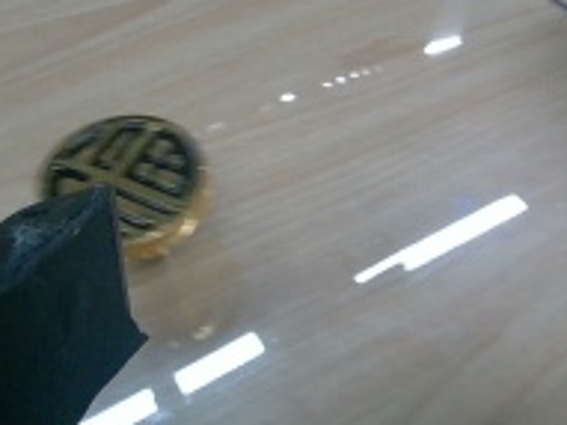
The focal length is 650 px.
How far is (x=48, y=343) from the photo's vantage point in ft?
0.239

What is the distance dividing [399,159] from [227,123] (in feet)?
0.163

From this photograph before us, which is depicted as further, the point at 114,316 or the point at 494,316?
the point at 494,316

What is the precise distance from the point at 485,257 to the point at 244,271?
0.196 ft

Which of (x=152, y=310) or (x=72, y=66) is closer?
(x=152, y=310)

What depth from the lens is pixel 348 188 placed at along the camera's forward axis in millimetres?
171

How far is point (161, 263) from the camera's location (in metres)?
0.162

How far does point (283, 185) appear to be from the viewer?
17.3 cm

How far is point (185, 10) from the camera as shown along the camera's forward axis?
0.212 metres

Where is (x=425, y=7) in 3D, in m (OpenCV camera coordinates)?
(0.048, -0.069, 0.209)

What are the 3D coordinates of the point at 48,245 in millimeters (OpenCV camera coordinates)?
(-25, 3, 73)

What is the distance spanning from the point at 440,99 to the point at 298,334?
8.3 cm

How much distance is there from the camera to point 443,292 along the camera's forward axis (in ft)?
0.502

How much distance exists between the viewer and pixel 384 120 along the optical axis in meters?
0.183

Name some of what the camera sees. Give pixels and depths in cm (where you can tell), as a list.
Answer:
- lid [387,167]: 17.4 cm
- gold knob [123,176]

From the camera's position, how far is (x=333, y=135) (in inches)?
7.12

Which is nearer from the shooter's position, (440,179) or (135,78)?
(440,179)

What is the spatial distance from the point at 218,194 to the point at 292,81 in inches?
1.75
